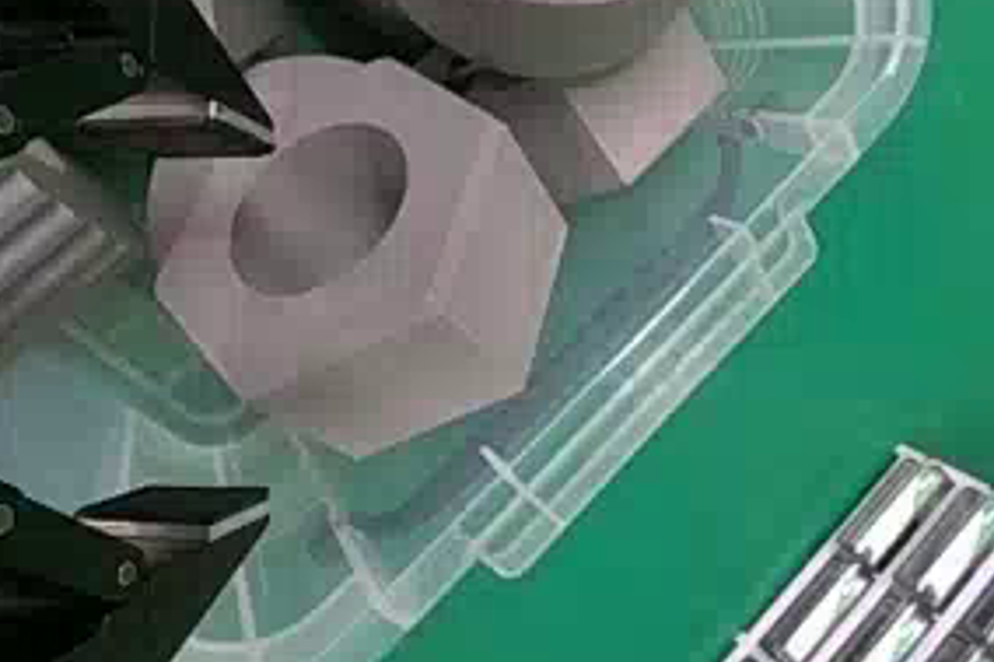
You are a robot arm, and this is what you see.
> Would you mind estimating how wide the hexagonal nut near (358, 274) is?
0.094 m.
